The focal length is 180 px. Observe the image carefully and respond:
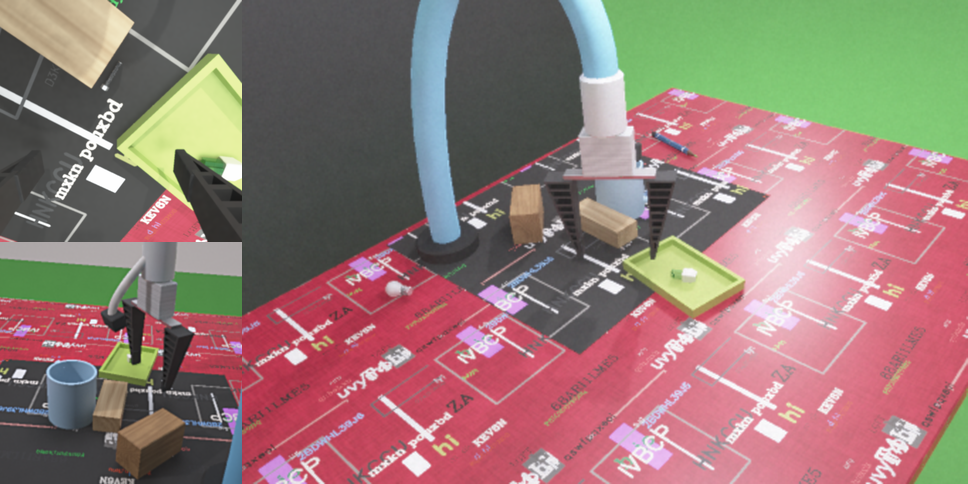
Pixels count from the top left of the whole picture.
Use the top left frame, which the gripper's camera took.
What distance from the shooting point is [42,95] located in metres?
0.127

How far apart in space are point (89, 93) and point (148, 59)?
0.158 feet

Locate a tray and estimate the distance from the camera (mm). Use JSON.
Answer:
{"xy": [208, 131], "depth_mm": 137}

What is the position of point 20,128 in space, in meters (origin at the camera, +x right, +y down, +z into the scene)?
(-0.079, 0.006, 0.137)

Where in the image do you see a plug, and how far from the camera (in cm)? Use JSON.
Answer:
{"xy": [225, 167], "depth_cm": 13.5}

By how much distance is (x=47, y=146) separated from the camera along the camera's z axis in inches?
5.62

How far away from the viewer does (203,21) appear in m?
0.111

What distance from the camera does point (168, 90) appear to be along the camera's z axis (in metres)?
0.127

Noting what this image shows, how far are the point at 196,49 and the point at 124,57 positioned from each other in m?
0.048

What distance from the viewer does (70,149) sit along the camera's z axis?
14.4cm

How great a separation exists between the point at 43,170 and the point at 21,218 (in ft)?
0.301

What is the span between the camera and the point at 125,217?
17.4 centimetres

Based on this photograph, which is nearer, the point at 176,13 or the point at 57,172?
the point at 176,13

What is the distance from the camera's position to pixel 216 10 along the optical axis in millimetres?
109

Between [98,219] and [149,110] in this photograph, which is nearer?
[149,110]

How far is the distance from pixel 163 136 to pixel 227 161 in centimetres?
5.2

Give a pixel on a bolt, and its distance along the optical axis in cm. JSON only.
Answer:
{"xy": [110, 77], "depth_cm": 12.0}

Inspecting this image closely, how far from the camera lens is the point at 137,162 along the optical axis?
13.4 cm

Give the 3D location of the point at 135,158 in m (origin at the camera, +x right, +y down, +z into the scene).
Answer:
(0.011, 0.029, 0.133)

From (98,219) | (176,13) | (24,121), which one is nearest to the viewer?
(176,13)
